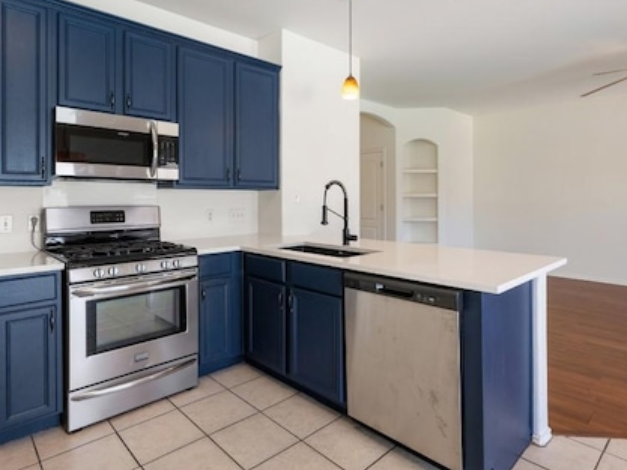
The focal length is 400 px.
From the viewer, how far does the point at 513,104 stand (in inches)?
251

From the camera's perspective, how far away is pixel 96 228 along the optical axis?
8.51ft

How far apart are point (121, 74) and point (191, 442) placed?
7.38 ft

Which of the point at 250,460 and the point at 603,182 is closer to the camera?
the point at 250,460

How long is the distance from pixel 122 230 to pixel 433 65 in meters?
3.68

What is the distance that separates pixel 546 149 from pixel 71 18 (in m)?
6.72

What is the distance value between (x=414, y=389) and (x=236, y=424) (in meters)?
1.01

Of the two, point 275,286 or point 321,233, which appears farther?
point 321,233

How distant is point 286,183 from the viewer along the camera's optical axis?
3506 millimetres

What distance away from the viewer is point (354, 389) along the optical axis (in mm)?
2250

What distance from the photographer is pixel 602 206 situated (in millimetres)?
6098

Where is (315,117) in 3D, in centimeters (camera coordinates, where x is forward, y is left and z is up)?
(372, -1, 113)

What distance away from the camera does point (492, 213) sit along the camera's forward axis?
7.23 m

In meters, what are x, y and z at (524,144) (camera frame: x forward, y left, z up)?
(6.75, -3.47, 1.53)

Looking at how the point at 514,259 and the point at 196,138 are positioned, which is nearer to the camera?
the point at 514,259

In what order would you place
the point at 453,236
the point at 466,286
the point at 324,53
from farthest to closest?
1. the point at 453,236
2. the point at 324,53
3. the point at 466,286

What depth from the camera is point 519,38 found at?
145 inches

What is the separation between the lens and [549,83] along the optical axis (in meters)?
5.17

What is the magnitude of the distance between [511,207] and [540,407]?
543 cm

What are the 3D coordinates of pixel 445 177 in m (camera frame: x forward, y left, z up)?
(6.83, -2.21, 0.99)

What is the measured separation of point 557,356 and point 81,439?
11.3ft

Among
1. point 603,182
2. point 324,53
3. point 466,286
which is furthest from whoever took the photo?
point 603,182

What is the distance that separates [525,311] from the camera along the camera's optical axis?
6.91 ft
